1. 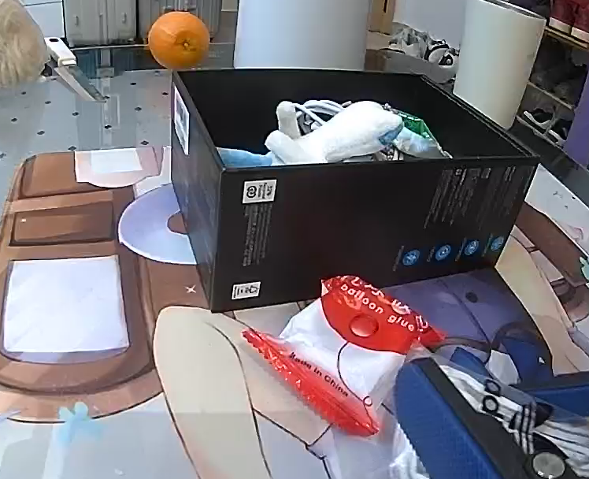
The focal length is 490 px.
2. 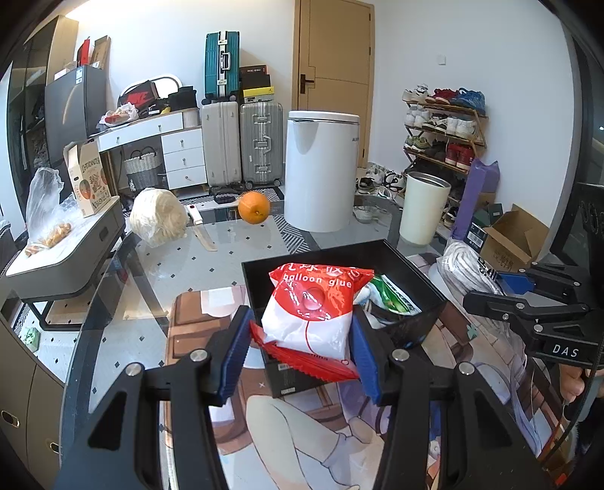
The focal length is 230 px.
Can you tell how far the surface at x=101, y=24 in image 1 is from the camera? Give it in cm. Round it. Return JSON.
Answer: {"estimate_cm": 170}
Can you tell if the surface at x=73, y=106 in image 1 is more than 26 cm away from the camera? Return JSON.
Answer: {"estimate": true}
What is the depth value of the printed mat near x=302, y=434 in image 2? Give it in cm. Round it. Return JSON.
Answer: {"estimate_cm": 15}
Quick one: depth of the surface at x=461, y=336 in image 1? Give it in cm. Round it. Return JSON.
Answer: {"estimate_cm": 23}
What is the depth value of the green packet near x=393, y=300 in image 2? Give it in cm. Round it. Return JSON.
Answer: {"estimate_cm": 21}
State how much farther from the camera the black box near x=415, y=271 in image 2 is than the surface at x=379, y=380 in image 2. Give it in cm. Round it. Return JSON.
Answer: {"estimate_cm": 16}
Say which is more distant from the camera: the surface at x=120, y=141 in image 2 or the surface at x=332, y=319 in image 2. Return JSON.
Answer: {"estimate": "surface at x=120, y=141 in image 2"}
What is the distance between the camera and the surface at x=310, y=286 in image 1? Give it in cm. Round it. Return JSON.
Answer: {"estimate_cm": 23}
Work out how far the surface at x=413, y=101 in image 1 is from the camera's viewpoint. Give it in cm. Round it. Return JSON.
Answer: {"estimate_cm": 32}
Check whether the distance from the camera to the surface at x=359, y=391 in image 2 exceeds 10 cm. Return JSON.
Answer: {"estimate": true}
